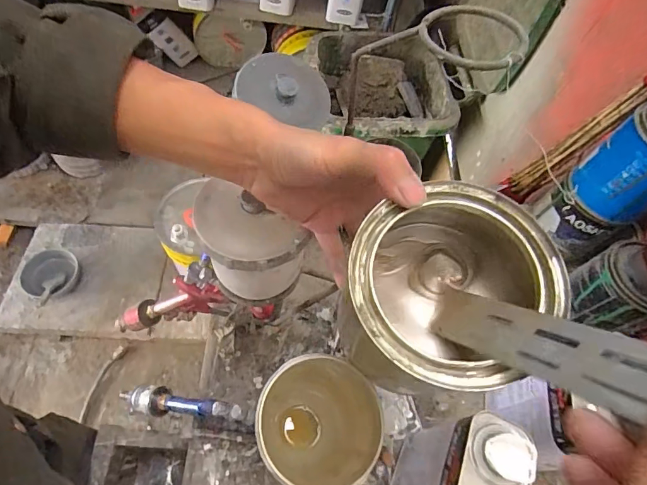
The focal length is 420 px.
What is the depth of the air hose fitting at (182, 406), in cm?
51.0
